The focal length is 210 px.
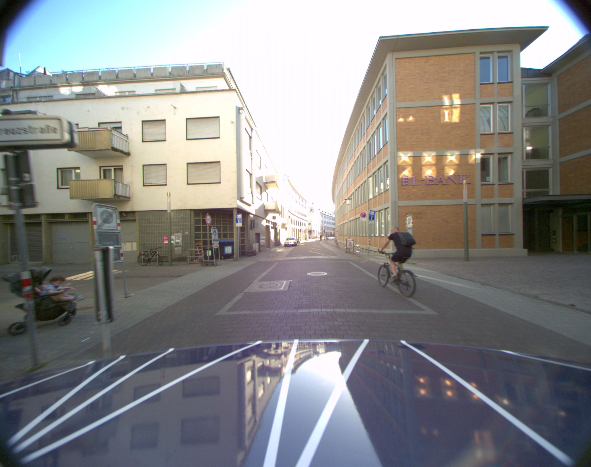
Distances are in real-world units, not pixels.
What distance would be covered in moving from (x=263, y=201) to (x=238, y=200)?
27.0 ft

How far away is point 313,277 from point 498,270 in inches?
338

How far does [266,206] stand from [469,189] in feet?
56.7

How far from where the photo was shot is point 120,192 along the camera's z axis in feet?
45.6

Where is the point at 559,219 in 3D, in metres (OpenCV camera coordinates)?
(19.44, -1.22, 15.33)

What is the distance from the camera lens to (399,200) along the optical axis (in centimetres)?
1350

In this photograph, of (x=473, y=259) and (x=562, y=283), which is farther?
(x=473, y=259)

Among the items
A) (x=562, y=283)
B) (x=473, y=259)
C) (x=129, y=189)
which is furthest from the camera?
(x=129, y=189)

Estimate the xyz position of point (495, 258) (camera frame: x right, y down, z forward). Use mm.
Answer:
(12497, 1384, 13020)

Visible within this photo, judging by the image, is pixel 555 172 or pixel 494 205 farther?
pixel 555 172

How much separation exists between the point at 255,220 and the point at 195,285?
1179cm

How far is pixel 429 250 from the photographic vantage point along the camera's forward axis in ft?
44.2

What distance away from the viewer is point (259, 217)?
2061 cm

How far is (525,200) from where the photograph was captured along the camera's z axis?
1299 centimetres

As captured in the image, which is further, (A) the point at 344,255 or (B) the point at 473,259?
(A) the point at 344,255

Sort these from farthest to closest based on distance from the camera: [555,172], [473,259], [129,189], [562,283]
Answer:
[555,172] > [129,189] > [473,259] > [562,283]

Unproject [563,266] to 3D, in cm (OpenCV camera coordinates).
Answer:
(1283, 147, 999)

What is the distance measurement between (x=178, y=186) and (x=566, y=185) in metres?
27.6

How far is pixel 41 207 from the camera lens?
590 inches

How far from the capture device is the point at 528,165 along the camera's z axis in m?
15.7

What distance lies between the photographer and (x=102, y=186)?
13175 mm

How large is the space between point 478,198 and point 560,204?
5.99m

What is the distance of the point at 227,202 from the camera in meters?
14.1
